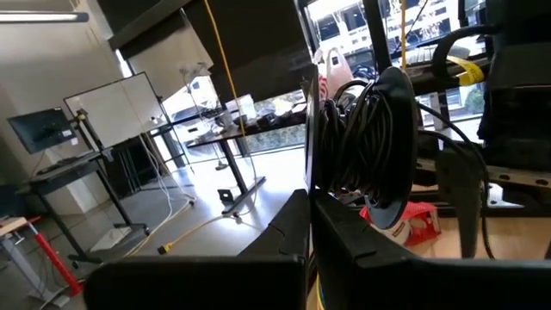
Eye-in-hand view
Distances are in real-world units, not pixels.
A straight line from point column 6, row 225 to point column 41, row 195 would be 1.2 ft long.
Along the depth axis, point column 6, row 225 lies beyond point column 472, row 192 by 6.0 ft.
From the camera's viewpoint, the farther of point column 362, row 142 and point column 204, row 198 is point column 204, row 198.
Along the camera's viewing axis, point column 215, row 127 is 8.7 ft out.
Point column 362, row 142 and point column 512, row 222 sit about 1.7 ft from each other.
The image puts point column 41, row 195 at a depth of 7.8 ft.
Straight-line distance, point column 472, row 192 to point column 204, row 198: 11.4 ft.
